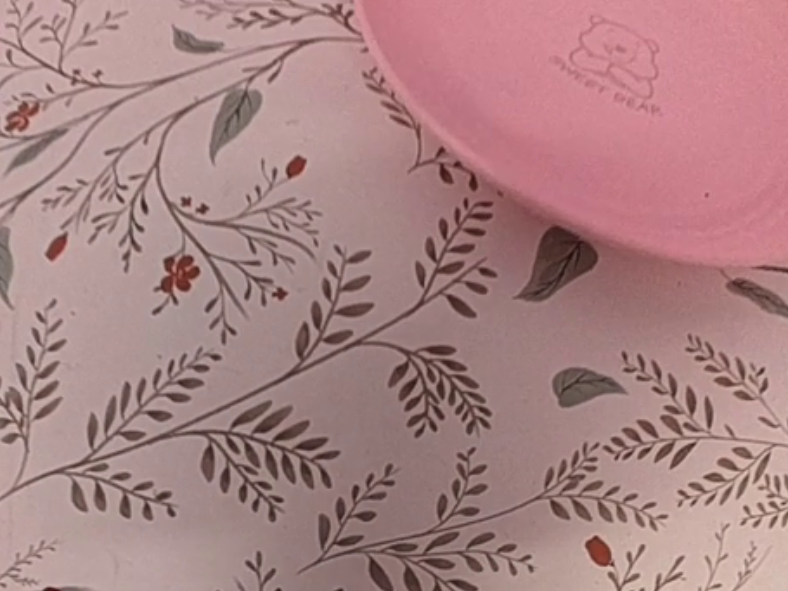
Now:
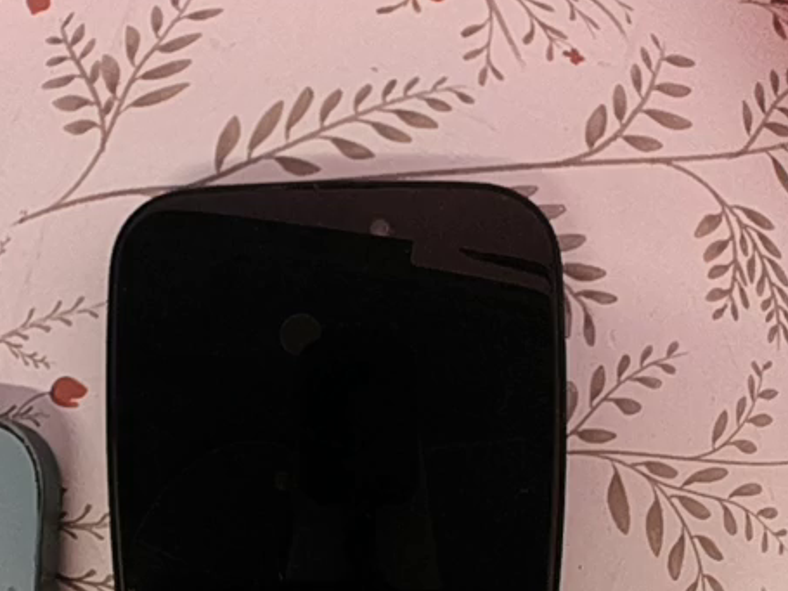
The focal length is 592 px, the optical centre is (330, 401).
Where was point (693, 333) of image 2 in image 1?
[402, 453]
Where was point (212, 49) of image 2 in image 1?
[67, 370]
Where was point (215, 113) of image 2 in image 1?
[81, 413]
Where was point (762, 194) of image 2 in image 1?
[442, 329]
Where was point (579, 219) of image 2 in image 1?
[303, 410]
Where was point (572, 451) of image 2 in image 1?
[334, 555]
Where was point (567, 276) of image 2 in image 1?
[302, 451]
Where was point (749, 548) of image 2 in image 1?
[499, 576]
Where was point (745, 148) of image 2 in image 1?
[421, 300]
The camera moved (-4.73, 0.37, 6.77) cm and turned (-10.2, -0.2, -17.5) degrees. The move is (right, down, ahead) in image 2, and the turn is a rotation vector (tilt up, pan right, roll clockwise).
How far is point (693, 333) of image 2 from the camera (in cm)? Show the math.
Match in image 1: (402, 453)
Lens distortion: too large to triangulate
Depth ≈ 9.4 cm
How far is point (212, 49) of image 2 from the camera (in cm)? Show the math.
Match in image 1: (67, 370)
Lens distortion: too large to triangulate
Depth ≈ 9.8 cm
